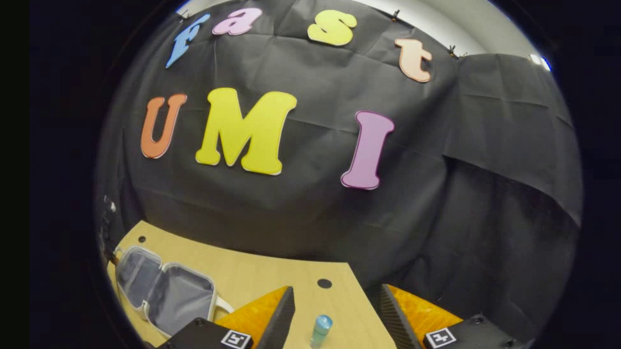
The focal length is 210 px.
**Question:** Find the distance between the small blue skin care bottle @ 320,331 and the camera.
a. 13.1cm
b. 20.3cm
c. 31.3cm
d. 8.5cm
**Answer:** c

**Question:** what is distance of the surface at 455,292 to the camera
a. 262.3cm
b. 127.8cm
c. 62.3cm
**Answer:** c

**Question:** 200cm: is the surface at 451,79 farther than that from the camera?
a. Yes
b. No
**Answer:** b

